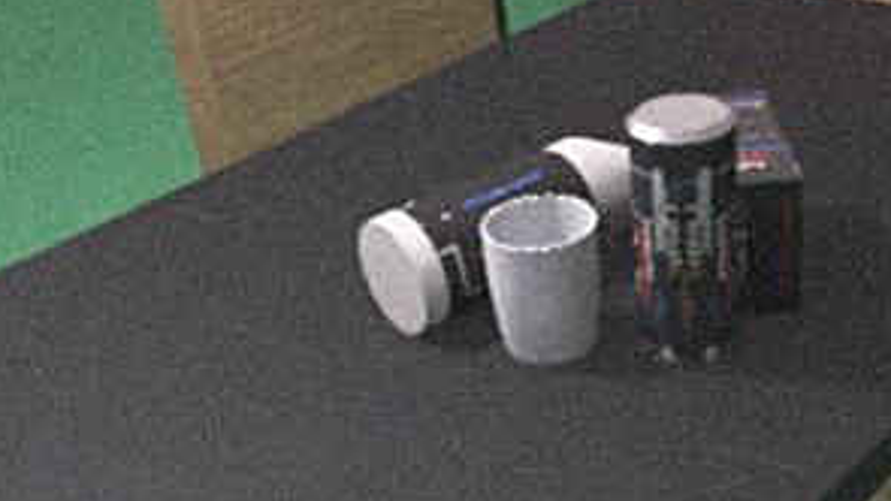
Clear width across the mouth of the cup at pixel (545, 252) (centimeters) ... 6
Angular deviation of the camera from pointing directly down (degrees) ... 62
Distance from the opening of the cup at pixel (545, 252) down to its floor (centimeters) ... 7
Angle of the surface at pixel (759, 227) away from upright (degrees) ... 0
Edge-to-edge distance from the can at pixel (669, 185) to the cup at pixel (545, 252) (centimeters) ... 2
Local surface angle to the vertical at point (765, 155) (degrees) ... 90
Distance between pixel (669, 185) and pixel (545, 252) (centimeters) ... 7
